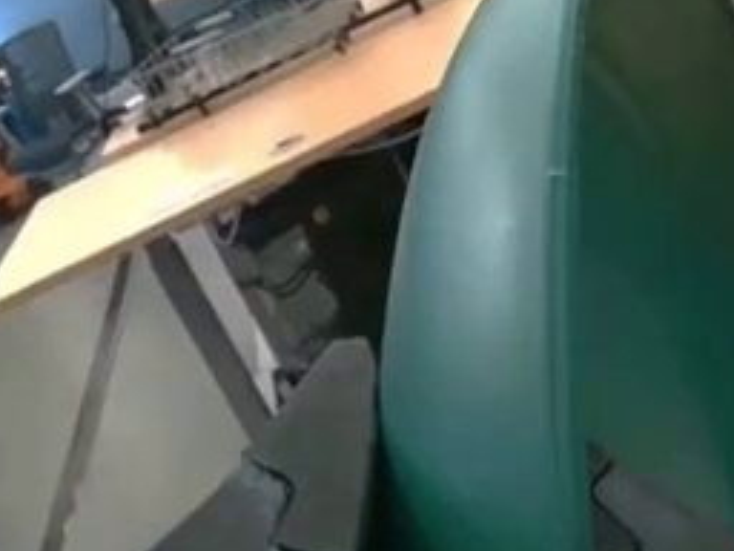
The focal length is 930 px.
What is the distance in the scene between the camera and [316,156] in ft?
5.587

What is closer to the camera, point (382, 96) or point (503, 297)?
point (503, 297)

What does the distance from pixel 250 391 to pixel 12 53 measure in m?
3.435

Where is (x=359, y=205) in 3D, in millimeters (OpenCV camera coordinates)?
(-22, -178, 2329)

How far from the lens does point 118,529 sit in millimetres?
2376

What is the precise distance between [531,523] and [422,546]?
1.2 cm

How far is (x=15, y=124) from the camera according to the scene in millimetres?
4967

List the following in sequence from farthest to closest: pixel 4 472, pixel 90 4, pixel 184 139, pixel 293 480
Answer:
pixel 90 4
pixel 4 472
pixel 184 139
pixel 293 480

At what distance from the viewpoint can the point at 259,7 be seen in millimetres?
2726

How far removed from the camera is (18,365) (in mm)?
3694

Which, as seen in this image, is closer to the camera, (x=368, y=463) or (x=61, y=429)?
(x=368, y=463)

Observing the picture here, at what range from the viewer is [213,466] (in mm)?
2456

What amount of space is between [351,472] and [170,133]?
235.4 cm

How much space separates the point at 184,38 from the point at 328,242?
856 mm

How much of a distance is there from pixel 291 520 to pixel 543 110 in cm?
3.9

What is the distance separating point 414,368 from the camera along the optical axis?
7.9 centimetres

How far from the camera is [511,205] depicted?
0.075m

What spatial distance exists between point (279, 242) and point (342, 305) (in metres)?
0.233

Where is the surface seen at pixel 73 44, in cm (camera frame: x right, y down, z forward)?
(-159.5, -124.8, 487.5)

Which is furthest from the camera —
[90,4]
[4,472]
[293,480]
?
[90,4]

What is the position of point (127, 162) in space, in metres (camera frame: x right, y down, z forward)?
(-0.593, -0.280, 2.252)

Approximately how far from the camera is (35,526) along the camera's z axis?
256.0 cm

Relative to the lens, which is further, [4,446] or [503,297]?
[4,446]
